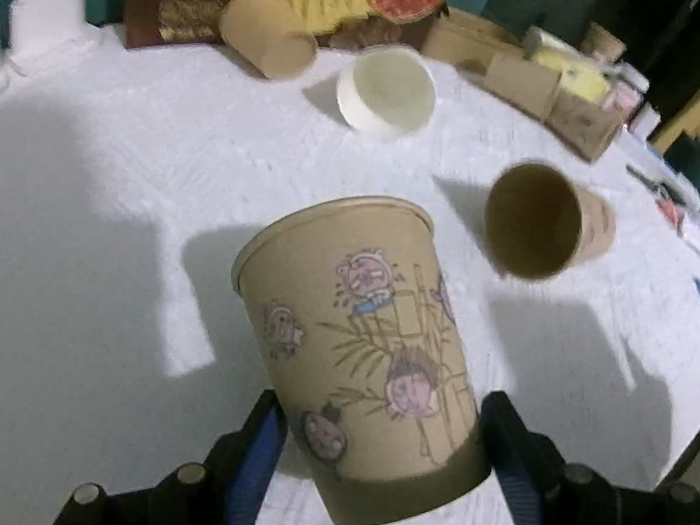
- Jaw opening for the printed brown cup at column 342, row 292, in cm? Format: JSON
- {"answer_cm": 5.2}
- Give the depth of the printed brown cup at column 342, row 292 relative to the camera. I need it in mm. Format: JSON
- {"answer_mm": 90}
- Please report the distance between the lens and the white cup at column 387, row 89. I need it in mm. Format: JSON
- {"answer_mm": 249}
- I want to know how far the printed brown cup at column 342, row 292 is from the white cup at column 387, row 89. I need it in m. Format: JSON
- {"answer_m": 0.219}
